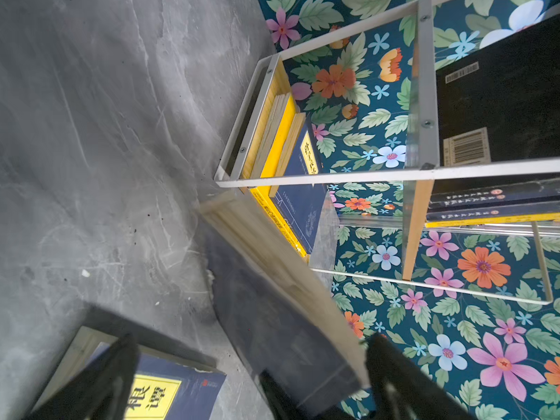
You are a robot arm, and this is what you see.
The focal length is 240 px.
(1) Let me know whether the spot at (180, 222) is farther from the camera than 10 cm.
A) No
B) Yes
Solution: B
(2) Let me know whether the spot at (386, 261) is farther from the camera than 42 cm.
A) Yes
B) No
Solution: A
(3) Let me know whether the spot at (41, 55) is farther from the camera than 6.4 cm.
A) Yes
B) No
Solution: A
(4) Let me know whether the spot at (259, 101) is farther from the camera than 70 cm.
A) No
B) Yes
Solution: A
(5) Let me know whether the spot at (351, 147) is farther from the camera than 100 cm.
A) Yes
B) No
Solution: B
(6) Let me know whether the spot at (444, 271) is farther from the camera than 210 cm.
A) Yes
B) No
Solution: B
